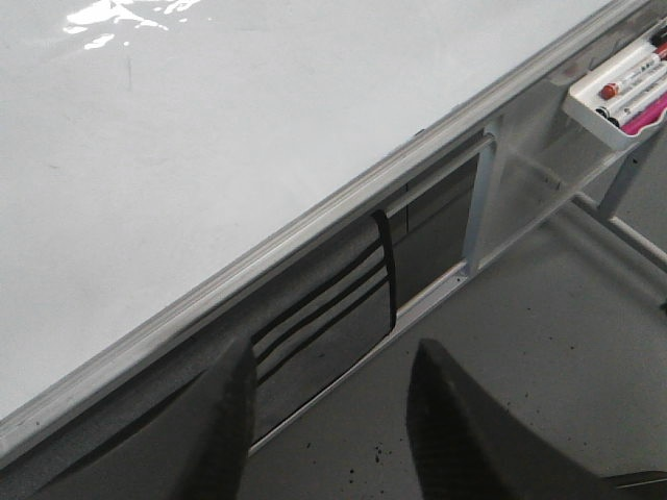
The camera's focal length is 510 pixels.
Query: Tell me the distance from the camera to the spot at pixel column 29, row 309.
Options: 58 centimetres | 119 centimetres | 14 centimetres | 28 centimetres
Result: 28 centimetres
Query: So how far is the spot at pixel column 348, row 470 from the spot at pixel column 88, row 171?
Options: 91 centimetres | 54 centimetres
Result: 91 centimetres
Query: Identify whichever of the spot at pixel column 88, row 171 and the spot at pixel column 348, row 470 lies farther from the camera.
Options: the spot at pixel column 88, row 171 | the spot at pixel column 348, row 470
Result: the spot at pixel column 348, row 470
Query: Camera-to-spot at pixel column 561, row 60 range?
Options: 69 centimetres | 39 centimetres
Result: 39 centimetres
Query: Check which of the spot at pixel column 610, row 114 and the spot at pixel column 427, row 73 is farther from the camera.
Options: the spot at pixel column 610, row 114 | the spot at pixel column 427, row 73
Result: the spot at pixel column 610, row 114
Query: What distance separates the spot at pixel column 636, row 288 from the camera?
Options: 260 centimetres | 76 centimetres | 172 centimetres | 114 centimetres
Result: 114 centimetres
